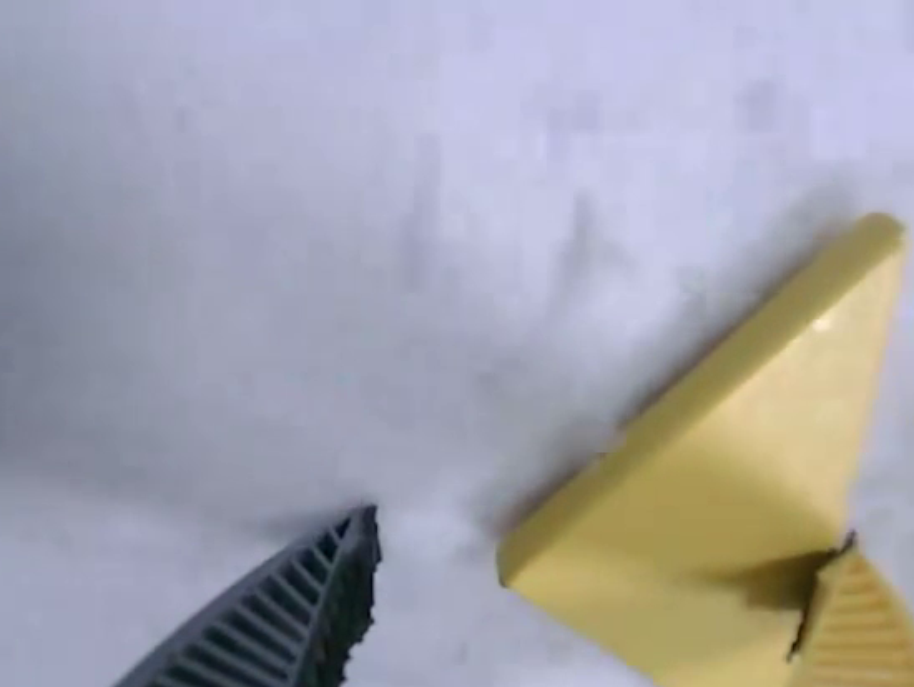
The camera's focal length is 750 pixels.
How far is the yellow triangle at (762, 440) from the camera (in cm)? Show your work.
Actual size ≈ 7.2 cm
Endpoints: (621, 656), (902, 228)
Size in pixels = √((902 - 621)² + (656 - 228)²) = 512 px
Depth = focal length · actual size / size in pixels = 750 · 7.2 / 512 = 10.5 cm
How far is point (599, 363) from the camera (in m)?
0.104
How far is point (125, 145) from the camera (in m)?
0.092
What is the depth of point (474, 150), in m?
0.090
